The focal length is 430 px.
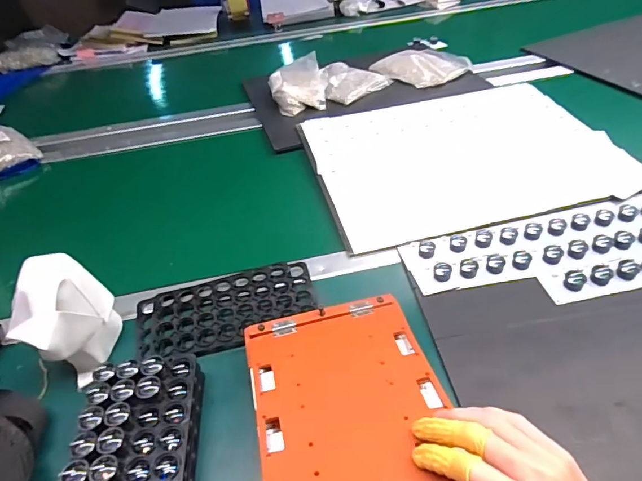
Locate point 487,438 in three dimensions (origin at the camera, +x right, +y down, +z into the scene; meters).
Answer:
(0.113, 0.134, 0.293)

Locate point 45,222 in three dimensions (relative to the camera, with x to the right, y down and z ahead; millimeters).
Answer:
(-565, -37, 887)

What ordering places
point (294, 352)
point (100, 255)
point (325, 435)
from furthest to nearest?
1. point (100, 255)
2. point (294, 352)
3. point (325, 435)

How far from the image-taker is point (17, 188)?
0.84 meters

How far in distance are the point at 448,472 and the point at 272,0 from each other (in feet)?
4.97

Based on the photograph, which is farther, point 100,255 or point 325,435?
point 100,255

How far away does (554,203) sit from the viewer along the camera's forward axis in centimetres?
62.5

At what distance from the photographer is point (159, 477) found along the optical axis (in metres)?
0.36

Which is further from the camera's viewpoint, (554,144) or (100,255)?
(100,255)

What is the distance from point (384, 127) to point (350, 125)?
0.204 feet

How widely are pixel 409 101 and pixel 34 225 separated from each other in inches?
31.52

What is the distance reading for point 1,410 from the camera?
42.3 cm

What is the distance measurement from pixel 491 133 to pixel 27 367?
2.492ft

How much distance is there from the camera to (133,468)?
368 mm

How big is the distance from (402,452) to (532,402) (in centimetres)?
15.5

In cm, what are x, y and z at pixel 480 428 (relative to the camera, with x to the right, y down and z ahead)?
(11.1, 13.0, 29.9)

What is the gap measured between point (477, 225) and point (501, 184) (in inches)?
4.45

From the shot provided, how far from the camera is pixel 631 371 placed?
0.44 meters

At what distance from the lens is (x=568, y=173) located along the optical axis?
0.66 meters

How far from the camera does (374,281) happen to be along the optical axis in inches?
21.46

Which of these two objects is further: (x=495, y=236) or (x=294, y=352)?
(x=495, y=236)

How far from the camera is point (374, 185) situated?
69.3cm

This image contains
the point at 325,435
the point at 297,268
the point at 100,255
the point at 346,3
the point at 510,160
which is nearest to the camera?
the point at 325,435
